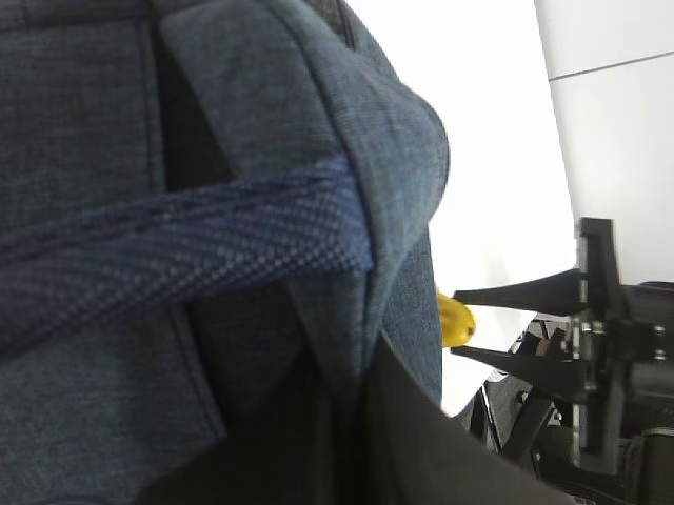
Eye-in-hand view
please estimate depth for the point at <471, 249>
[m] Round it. 0.55
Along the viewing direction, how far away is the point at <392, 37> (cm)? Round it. 47
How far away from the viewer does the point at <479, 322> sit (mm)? 557
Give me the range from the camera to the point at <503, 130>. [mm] 624
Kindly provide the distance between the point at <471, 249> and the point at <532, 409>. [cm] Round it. 22
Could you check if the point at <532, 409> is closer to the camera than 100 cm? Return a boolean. true
